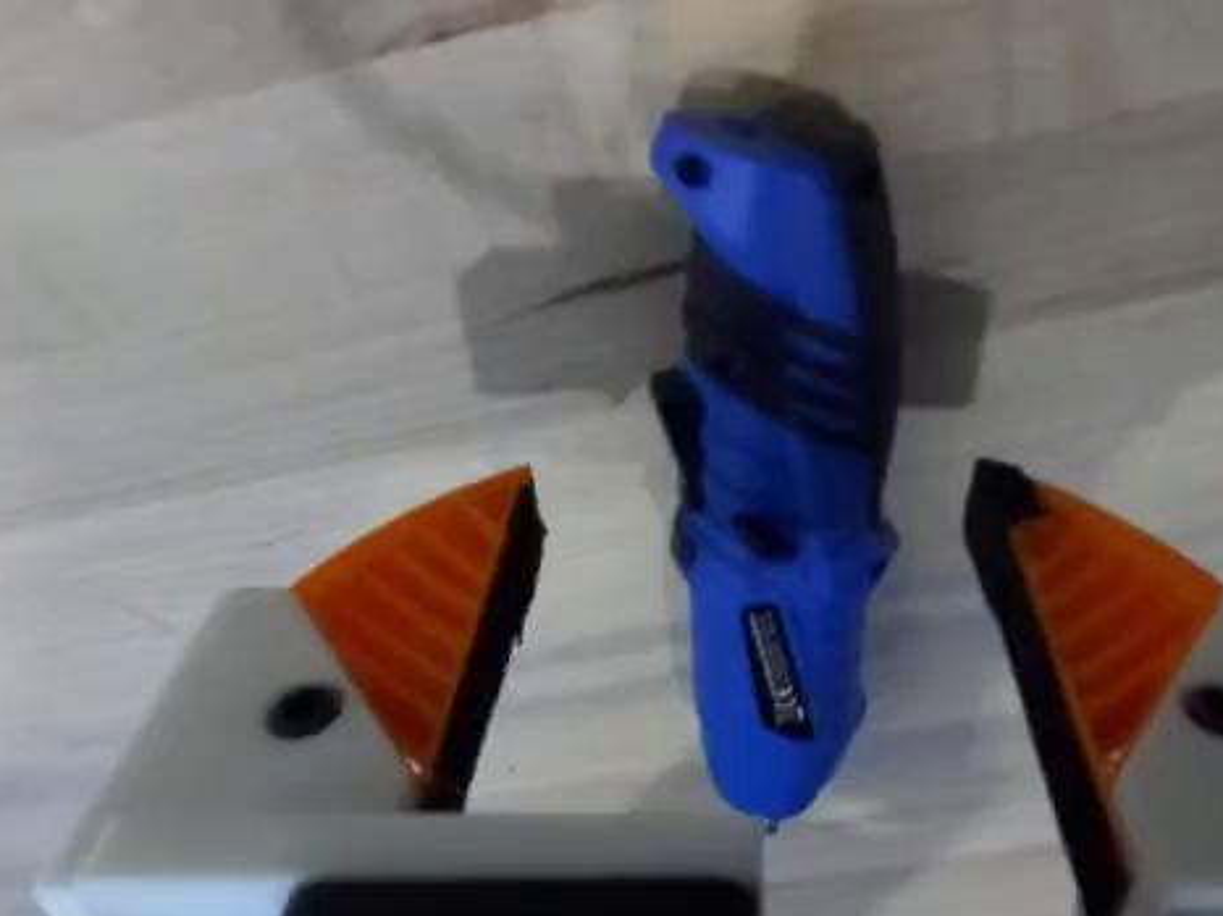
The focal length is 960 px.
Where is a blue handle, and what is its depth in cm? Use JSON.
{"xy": [778, 395], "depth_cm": 20.0}
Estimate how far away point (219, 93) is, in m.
0.197
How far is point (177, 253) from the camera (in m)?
0.218
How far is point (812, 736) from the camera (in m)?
0.256
